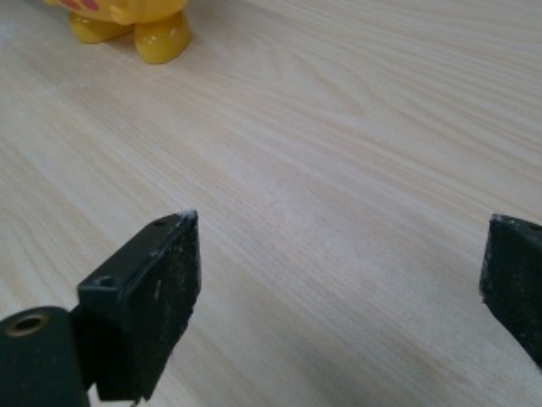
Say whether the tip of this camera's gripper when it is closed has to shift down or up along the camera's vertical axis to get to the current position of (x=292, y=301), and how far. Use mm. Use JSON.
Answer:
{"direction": "down", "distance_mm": 31}

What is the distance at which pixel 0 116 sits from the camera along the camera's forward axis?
22.9 cm

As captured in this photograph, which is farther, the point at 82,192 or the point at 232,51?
the point at 232,51

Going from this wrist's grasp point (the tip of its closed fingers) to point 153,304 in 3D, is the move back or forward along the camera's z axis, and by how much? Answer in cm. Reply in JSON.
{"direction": "back", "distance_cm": 3.8}

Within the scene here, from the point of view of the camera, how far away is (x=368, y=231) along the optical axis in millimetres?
155

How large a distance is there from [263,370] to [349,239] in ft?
0.20

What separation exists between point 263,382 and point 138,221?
9.1cm

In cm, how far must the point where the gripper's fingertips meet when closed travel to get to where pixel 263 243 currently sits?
5.3

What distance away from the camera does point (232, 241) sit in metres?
0.16

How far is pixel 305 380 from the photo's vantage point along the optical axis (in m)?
0.12

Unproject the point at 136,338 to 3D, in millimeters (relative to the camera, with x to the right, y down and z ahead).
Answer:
(-24, 24, 68)

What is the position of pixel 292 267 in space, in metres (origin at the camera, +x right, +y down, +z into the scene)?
(0.009, 0.026, 0.150)

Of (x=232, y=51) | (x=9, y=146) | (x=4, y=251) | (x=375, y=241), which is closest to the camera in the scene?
(x=375, y=241)

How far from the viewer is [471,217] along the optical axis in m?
0.15

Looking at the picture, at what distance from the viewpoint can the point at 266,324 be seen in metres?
0.14

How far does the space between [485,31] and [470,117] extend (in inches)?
3.30

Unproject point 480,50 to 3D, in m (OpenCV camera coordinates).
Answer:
(0.128, -0.094, 0.213)

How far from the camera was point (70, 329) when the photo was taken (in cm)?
6.2

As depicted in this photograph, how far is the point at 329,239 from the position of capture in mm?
155

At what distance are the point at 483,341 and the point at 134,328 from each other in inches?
4.62

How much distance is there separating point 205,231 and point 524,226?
12.2 cm

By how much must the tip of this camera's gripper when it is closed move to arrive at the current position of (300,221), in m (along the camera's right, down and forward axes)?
(-0.006, 0.001, 0.050)

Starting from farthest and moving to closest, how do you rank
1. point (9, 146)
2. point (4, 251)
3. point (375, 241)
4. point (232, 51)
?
1. point (232, 51)
2. point (9, 146)
3. point (4, 251)
4. point (375, 241)

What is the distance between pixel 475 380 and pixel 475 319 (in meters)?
0.02

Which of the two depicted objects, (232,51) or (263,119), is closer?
(263,119)

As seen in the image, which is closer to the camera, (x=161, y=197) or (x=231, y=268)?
(x=231, y=268)

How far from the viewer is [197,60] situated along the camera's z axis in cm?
24.0
